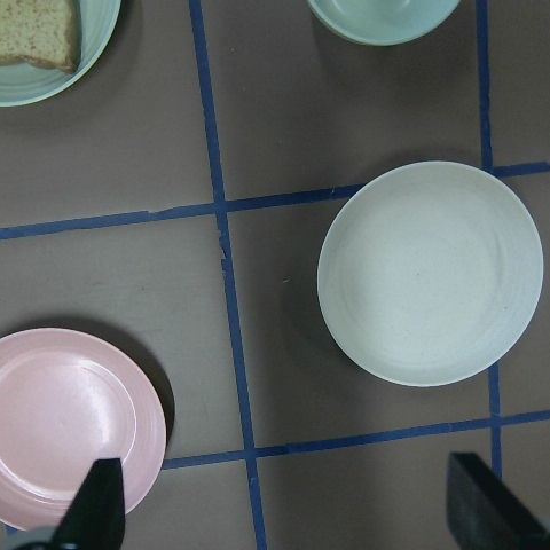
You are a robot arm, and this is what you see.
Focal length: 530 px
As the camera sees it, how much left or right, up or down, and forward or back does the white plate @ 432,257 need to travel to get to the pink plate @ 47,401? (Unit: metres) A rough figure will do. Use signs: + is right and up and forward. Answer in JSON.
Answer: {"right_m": -0.36, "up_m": -0.14, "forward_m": 0.02}
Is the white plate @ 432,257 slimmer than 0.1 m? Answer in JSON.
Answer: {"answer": false}
